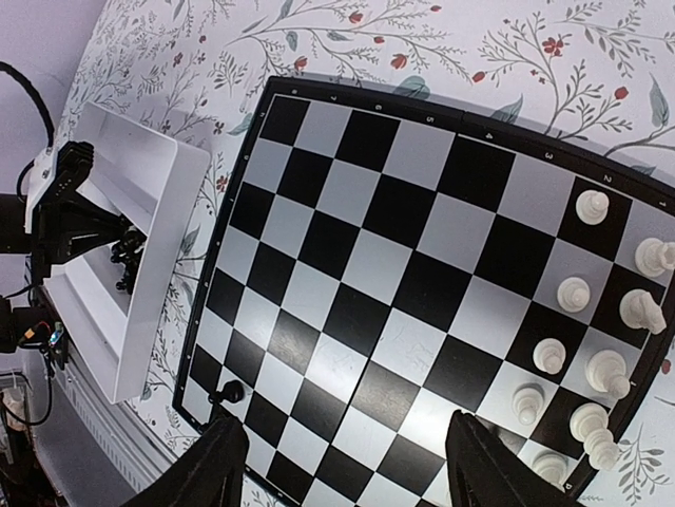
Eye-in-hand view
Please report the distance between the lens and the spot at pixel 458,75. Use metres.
0.186 meters.

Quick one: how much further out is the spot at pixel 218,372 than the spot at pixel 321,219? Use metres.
0.036 meters.

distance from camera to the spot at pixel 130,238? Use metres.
0.310 meters.

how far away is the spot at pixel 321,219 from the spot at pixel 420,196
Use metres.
0.059 meters.

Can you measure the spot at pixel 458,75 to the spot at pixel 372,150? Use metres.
0.070 meters.

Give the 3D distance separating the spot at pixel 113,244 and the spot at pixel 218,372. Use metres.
0.218 meters.

